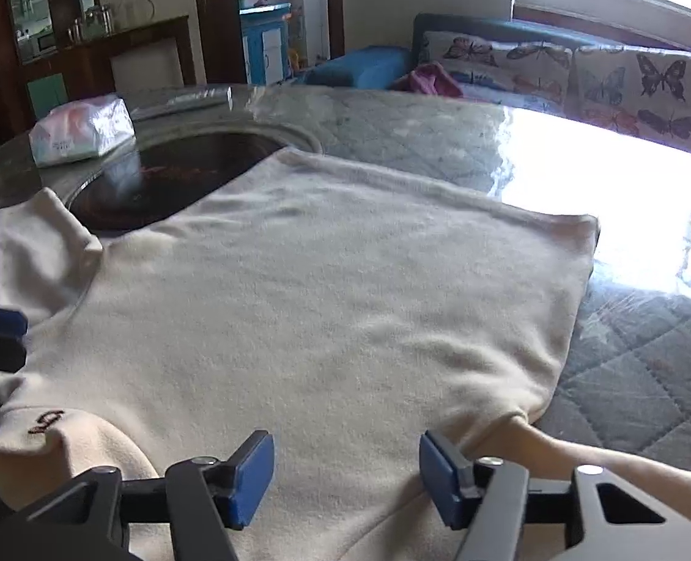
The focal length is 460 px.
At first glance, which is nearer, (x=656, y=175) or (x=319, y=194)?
(x=319, y=194)

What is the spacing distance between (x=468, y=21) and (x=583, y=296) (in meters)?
1.790

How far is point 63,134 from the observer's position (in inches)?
18.47

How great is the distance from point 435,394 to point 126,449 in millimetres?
132

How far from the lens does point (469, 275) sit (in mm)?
254

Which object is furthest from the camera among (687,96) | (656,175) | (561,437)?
(687,96)

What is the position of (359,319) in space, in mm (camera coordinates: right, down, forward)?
(7, 20, 229)

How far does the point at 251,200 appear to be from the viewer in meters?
0.343

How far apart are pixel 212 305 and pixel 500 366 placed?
0.153 metres

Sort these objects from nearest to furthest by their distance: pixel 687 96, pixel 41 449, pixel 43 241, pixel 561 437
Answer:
pixel 41 449 < pixel 561 437 < pixel 43 241 < pixel 687 96

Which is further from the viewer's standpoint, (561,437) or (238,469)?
(561,437)

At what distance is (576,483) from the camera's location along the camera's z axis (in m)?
0.075

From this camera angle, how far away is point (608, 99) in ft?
4.675

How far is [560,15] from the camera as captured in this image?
168.2 cm

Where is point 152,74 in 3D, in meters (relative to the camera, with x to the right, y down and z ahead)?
(-1.144, -1.270, 2.366)

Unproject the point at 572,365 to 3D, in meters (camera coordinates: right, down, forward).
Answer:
(0.113, 0.040, 0.203)

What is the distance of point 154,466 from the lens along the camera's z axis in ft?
0.529

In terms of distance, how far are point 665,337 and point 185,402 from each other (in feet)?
0.852

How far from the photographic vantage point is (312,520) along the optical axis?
144 millimetres

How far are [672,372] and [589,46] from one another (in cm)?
175.4

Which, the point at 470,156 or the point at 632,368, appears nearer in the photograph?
the point at 632,368

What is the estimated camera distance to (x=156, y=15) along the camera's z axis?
219.6 centimetres

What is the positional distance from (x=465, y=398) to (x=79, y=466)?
15.8cm
